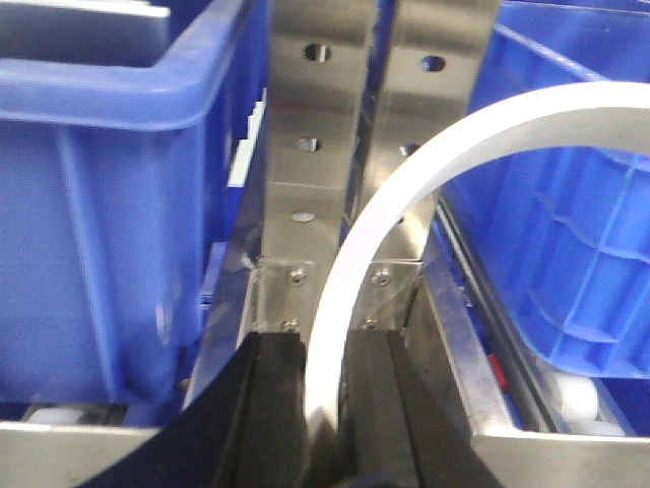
lens-to-perforated steel shelf post at pixel column 306, row 153 distance: 26.9 cm
Distance (the perforated steel shelf post at pixel column 306, row 153, the spot at column 586, row 160): 16.0 cm
the spot at column 310, row 310 distance from lens: 33.4 cm
greater camera distance (the spot at column 382, row 267, the spot at column 586, row 160): the spot at column 382, row 267
camera depth of the spot at column 80, row 464: 23.0 cm
closer: the spot at column 481, row 172 or the spot at column 456, row 73: the spot at column 456, row 73
measured depth of the spot at column 590, row 185: 27.9 cm
